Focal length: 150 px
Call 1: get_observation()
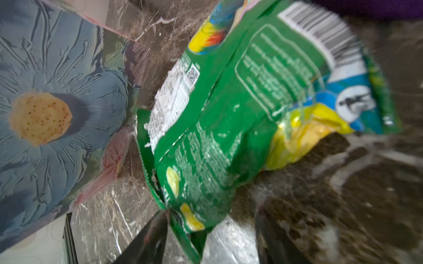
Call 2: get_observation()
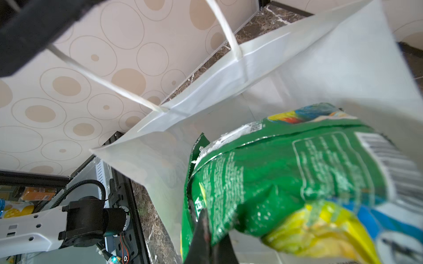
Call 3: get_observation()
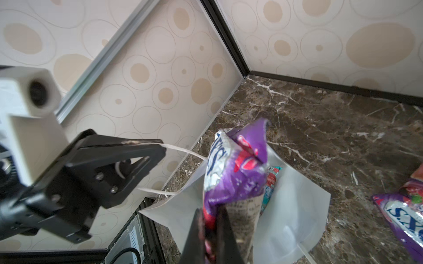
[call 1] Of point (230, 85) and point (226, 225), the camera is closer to point (230, 85).
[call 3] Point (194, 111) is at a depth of 26.2 inches.
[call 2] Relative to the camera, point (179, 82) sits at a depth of 23.5 inches.
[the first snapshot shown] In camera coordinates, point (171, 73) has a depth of 4.5 inches.
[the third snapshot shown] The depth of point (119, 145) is 6.1 inches.
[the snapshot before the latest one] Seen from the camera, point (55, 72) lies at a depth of 15.2 inches.
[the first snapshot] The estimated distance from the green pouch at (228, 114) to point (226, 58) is 1.1 inches.
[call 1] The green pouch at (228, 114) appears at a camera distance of 2.4 inches.
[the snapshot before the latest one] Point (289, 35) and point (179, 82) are 21.7 inches apart.
